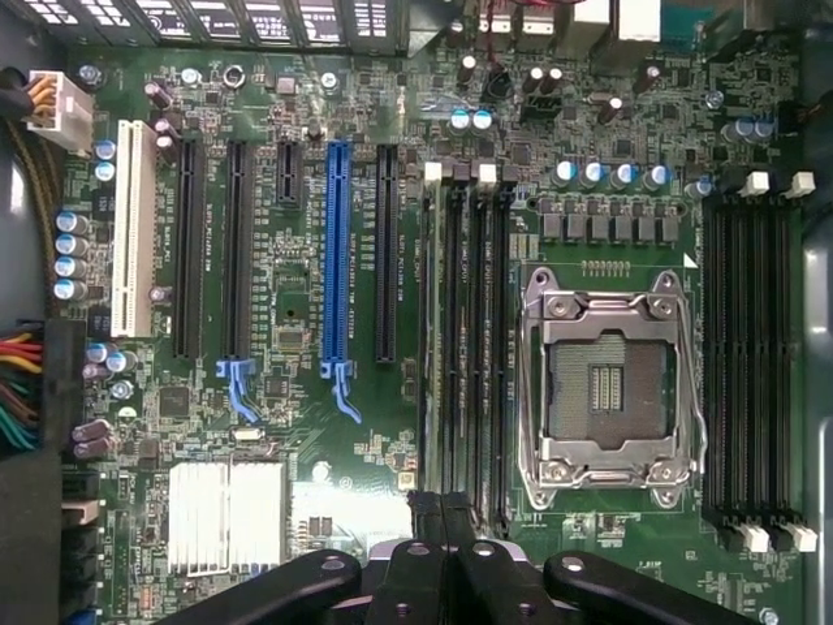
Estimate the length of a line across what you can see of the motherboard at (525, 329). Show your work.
Actual size ≈ 30.6 cm
Edge pixels: (87, 330), (799, 329)
Size in pixels = √((799 - 87)² + (330 - 329)²) = 712 px
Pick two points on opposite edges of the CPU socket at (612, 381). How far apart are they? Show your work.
Actual size ≈ 8.2 cm
Edge pixels: (612, 293), (612, 487)
Size in pixels = 487 - 293 = 194 px
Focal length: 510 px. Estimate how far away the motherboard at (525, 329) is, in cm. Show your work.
Depth = focal length × actual size / size in pixels = 510 × 30.6 / 712 = 21.9 cm
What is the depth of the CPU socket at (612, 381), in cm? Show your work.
Depth = focal length × actual size / size in pixels = 510 × 8.2 / 194 = 21.6 cm
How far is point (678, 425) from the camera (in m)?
0.22
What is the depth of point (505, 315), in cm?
21.8
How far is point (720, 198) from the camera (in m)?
0.22
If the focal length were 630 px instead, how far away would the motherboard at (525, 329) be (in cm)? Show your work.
Depth = focal length × actual size / size in pixels = 630 × 30.6 / 712 = 27.1 cm
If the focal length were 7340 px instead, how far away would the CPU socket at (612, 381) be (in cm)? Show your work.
Depth = focal length × actual size / size in pixels = 7340 × 8.2 / 194 = 310.2 cm
